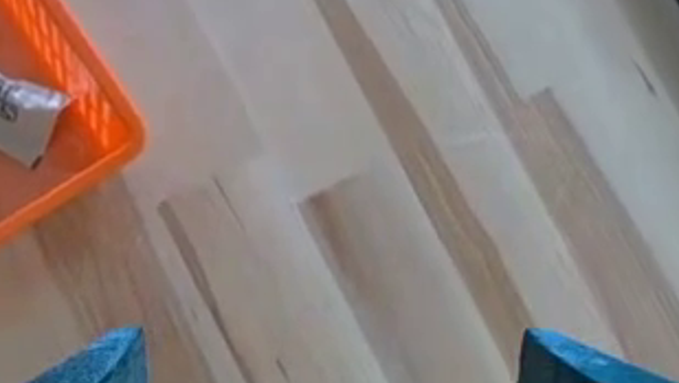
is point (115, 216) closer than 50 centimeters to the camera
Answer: yes
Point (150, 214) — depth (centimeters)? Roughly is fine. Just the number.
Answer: 25
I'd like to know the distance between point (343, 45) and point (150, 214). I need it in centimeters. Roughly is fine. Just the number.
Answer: 10
